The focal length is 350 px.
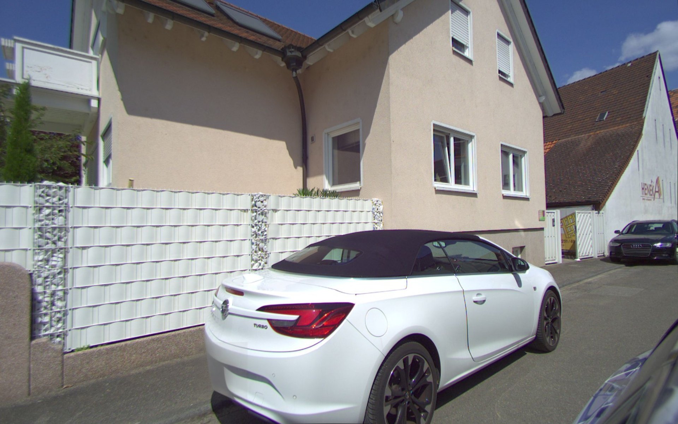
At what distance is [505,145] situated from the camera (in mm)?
9799

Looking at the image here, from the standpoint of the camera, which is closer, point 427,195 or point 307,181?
point 427,195

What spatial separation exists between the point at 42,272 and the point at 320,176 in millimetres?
5600

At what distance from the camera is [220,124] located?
7.32 meters

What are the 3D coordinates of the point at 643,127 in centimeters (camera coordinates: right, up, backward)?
(1515, 377, -1716)

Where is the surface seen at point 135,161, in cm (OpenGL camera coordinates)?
(-357, 80, -629)

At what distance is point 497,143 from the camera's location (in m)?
9.27

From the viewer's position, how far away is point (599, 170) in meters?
15.7

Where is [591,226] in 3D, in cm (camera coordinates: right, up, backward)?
(981, -67, -1336)

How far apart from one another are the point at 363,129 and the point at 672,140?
24.2 m

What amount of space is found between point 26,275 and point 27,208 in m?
0.66

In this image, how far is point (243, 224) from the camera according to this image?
190 inches

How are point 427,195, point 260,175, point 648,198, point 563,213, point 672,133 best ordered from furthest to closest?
point 672,133
point 648,198
point 563,213
point 260,175
point 427,195

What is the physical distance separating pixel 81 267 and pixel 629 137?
21.9 meters

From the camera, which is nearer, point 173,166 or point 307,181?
point 173,166

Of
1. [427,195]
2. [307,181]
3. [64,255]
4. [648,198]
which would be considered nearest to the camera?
[64,255]

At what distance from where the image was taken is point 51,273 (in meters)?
3.44

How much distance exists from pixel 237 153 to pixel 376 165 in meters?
3.01

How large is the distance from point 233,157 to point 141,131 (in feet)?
5.85

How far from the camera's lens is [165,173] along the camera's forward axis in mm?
6609

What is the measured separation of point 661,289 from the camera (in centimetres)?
727

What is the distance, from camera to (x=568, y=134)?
830 inches

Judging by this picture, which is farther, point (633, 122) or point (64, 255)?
point (633, 122)
